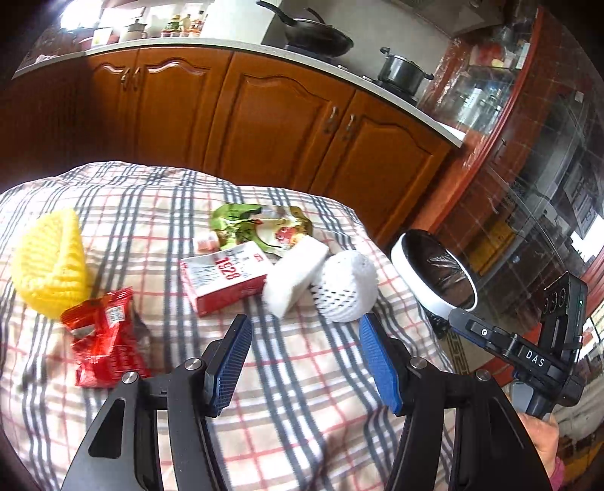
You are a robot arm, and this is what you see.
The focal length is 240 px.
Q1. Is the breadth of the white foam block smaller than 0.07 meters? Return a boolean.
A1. true

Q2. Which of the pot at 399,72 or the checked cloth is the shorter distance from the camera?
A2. The checked cloth is closer.

